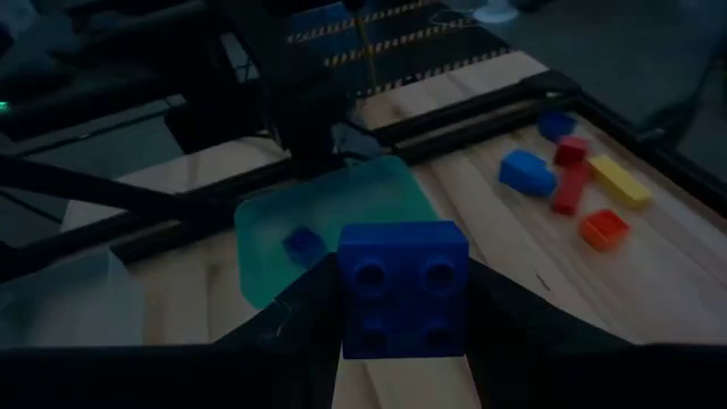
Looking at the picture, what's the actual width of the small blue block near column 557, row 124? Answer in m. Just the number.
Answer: 0.044
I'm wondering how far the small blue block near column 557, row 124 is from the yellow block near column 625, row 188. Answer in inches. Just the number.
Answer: 4.8
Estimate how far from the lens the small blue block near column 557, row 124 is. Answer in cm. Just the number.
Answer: 47.4
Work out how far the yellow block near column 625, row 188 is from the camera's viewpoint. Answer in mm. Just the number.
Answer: 397
